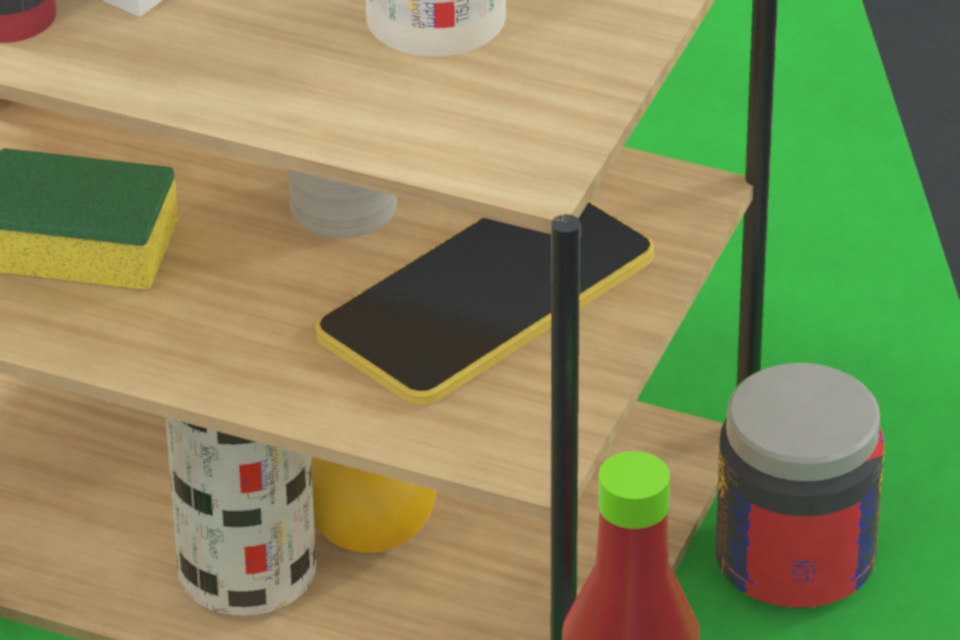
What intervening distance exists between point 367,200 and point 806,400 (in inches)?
9.17

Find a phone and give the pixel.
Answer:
(471,302)

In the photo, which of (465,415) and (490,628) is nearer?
(465,415)

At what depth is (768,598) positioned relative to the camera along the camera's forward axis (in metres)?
1.956

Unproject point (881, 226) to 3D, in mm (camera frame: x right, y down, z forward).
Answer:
(220, -51, 2194)

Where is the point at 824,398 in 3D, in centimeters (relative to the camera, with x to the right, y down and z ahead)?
(16.6, 3.8, 193.3)

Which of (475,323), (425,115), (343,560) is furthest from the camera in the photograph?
(343,560)

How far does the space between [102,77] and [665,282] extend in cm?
30.3

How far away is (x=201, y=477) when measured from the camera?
1892mm

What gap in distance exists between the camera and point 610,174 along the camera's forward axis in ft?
6.411

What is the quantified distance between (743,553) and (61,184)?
0.375 meters

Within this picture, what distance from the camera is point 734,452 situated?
75.87 inches

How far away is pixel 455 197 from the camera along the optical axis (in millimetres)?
1679

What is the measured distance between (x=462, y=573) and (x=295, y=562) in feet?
0.291

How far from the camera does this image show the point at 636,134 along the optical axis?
2260mm

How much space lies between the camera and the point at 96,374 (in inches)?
72.54

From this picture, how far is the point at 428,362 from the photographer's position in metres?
1.834

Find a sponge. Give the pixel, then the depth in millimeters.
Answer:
(84,218), 1878 millimeters

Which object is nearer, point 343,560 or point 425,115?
point 425,115
